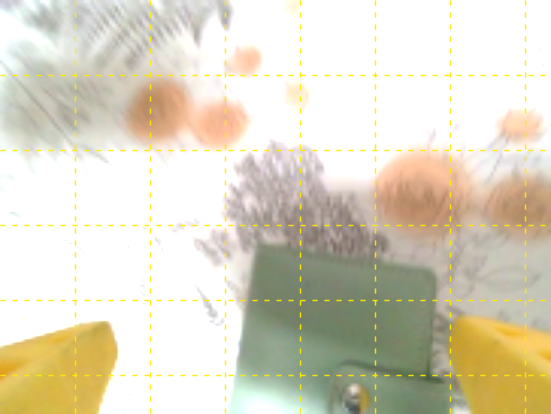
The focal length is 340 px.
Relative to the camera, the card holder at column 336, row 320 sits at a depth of 14cm.
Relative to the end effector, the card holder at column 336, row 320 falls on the right.
